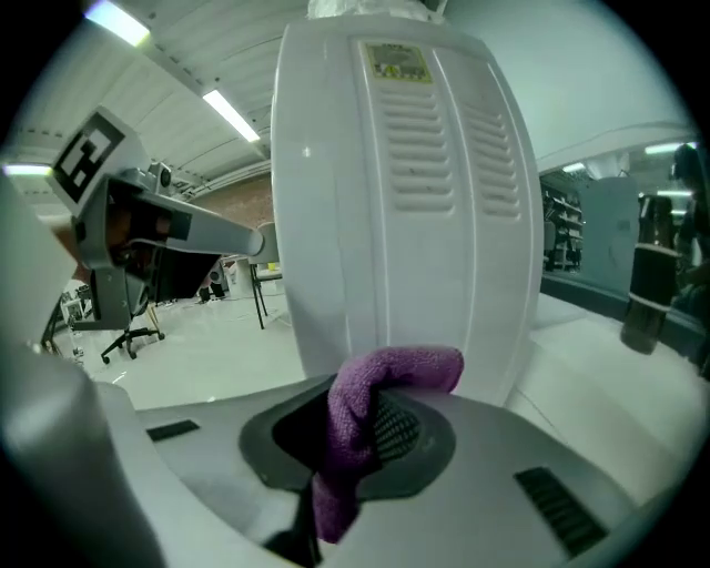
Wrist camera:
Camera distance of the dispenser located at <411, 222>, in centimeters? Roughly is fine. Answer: It's roughly 12cm from the lens.
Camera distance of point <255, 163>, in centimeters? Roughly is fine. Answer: It's roughly 259cm from the lens.
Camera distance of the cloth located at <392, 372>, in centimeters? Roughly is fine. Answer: It's roughly 8cm from the lens.
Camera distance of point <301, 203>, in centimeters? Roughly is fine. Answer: It's roughly 11cm from the lens.
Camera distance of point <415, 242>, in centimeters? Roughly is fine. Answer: It's roughly 12cm from the lens.
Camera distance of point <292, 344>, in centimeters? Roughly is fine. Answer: It's roughly 101cm from the lens.
